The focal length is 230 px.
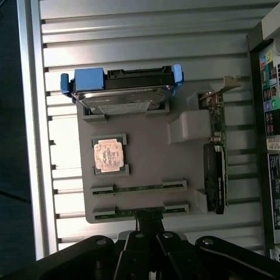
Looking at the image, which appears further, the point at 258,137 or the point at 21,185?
the point at 21,185

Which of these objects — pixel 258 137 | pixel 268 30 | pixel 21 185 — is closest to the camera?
pixel 268 30

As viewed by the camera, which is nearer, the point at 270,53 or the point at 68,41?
the point at 270,53

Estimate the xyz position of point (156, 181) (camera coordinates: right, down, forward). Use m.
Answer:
(0.026, 0.065, 0.364)

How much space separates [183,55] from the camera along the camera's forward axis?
37.9 cm

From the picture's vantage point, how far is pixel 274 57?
0.327 metres

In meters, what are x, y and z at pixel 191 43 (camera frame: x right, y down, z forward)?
(0.086, -0.158, 0.380)

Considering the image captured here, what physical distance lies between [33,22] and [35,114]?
153 mm

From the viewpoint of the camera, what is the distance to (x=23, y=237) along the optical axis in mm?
1176

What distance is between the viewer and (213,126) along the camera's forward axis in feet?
1.018

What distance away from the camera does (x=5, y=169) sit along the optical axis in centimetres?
117.6

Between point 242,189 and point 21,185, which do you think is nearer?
point 242,189

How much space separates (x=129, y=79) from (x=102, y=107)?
2.77 inches

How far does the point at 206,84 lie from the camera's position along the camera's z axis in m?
0.378

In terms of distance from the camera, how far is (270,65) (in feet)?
1.111

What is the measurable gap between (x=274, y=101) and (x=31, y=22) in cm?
40.1

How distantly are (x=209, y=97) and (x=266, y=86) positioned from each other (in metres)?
0.108

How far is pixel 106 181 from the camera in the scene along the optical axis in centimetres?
35.9

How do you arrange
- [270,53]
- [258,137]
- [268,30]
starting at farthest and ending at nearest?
[258,137] → [270,53] → [268,30]

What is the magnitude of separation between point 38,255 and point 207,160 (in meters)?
0.306

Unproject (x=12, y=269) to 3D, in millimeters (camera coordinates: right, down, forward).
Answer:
(-674, 683, 1178)

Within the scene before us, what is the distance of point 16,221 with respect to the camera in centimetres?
117.7

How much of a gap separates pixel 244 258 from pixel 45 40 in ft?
1.331
